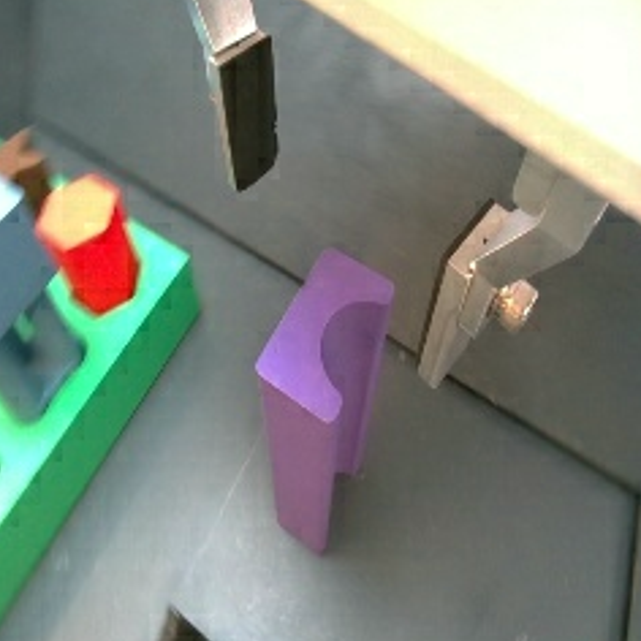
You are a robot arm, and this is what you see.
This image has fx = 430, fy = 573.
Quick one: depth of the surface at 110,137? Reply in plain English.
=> That's 43.4 cm.
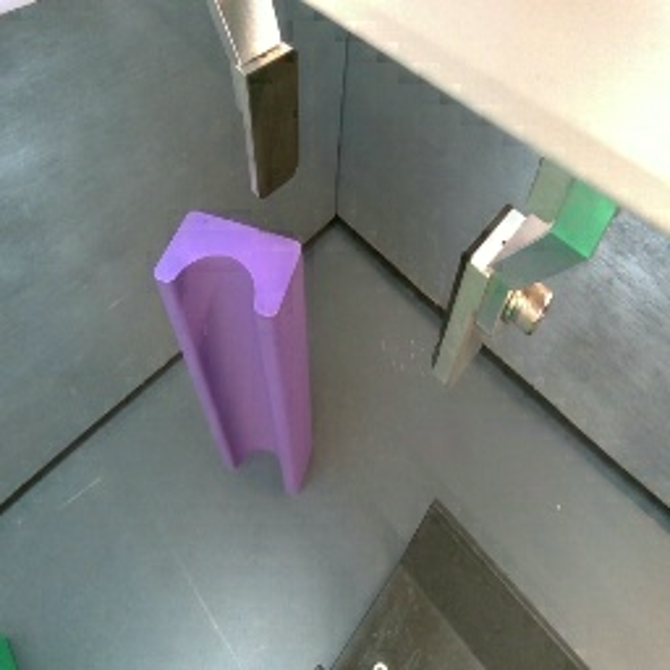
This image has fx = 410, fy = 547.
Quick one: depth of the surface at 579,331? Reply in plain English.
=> That's 30.1 cm.
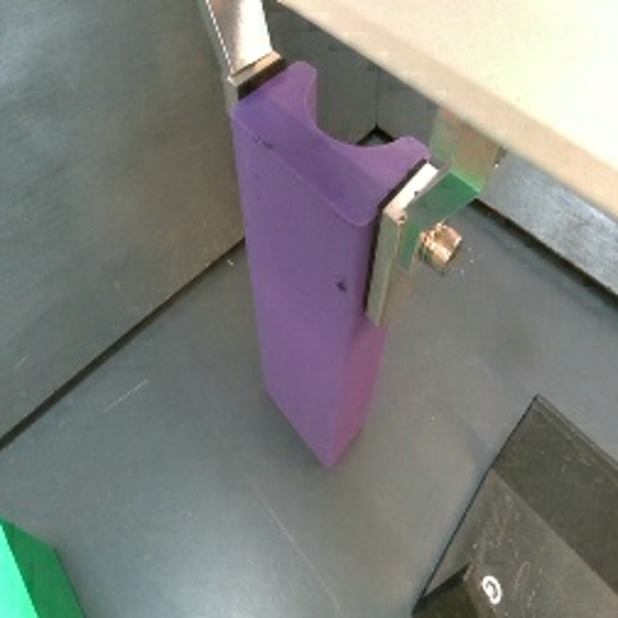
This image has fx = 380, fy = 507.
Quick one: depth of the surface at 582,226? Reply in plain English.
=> That's 28.5 cm.
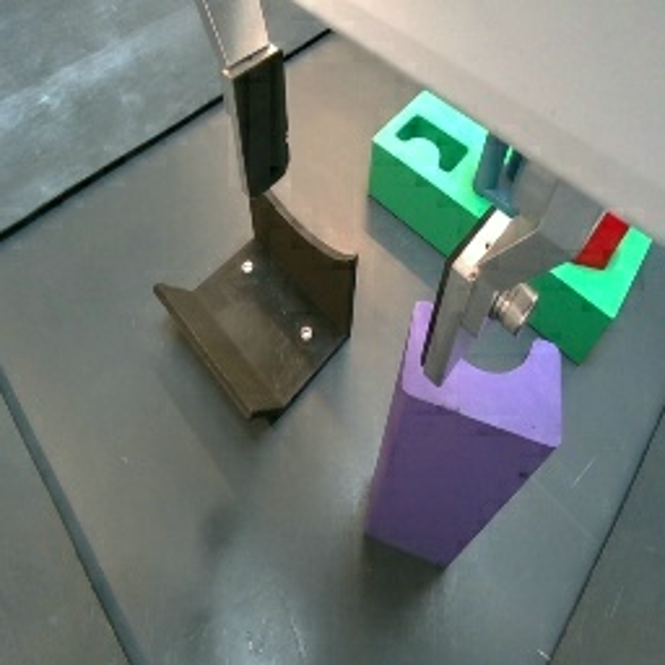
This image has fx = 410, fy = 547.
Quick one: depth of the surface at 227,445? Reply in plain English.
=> That's 30.1 cm.
